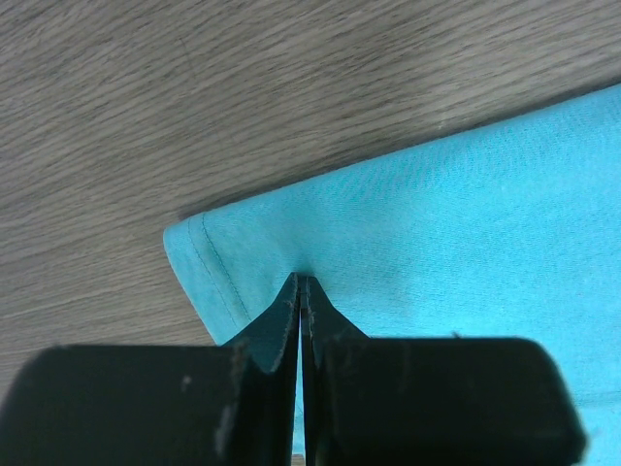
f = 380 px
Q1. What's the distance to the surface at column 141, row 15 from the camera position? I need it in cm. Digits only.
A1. 12.2

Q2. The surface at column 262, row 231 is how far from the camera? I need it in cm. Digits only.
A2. 14.5

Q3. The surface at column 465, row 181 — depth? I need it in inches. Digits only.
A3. 4.8

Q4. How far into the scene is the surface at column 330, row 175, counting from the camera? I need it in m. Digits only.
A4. 0.131

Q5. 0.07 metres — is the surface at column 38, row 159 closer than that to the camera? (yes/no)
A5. no

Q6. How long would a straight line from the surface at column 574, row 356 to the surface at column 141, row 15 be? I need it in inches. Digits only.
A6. 7.6

